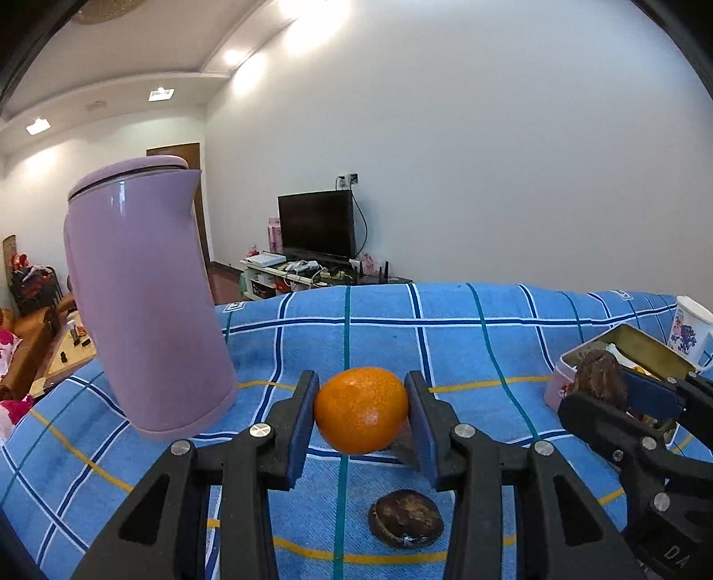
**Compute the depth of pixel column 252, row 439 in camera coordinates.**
7.2 cm.

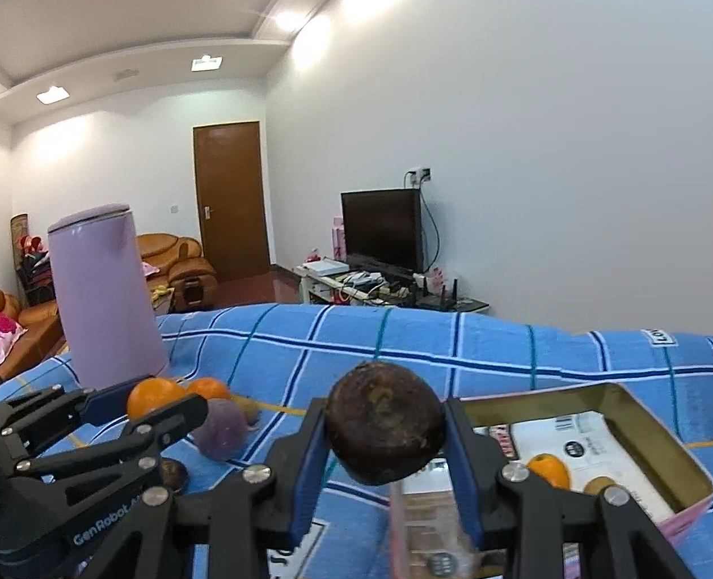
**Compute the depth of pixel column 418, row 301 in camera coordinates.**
157.7 cm.

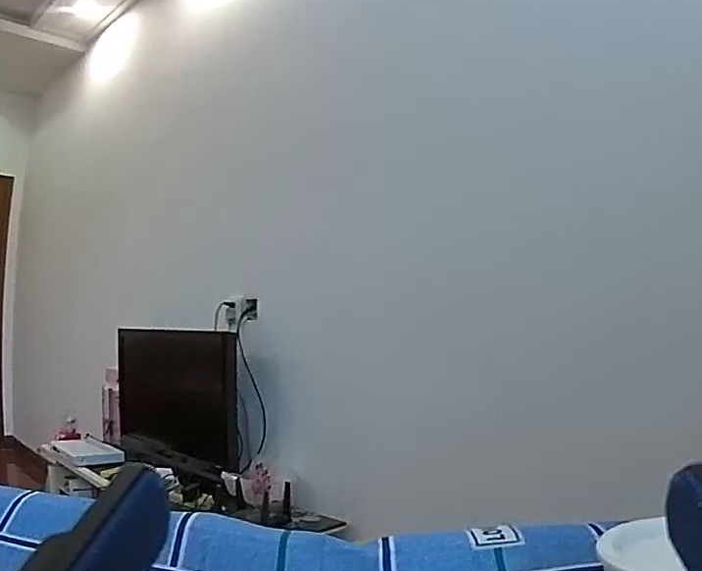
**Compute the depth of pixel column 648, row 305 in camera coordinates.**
110.0 cm.

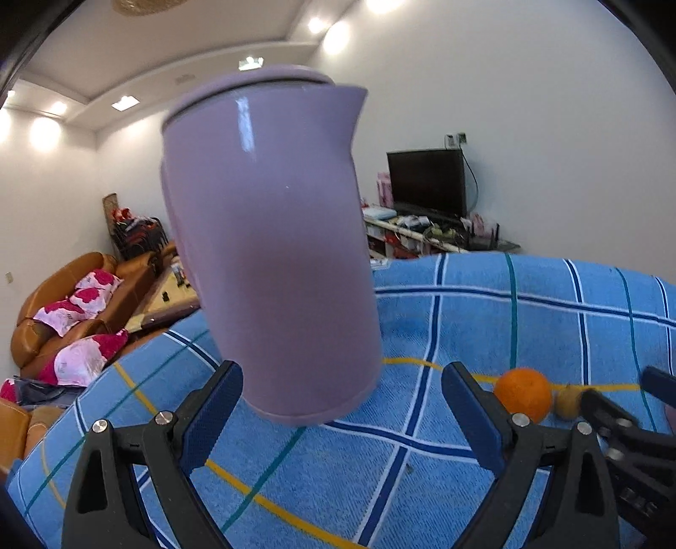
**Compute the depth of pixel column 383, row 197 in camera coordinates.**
228.6 cm.

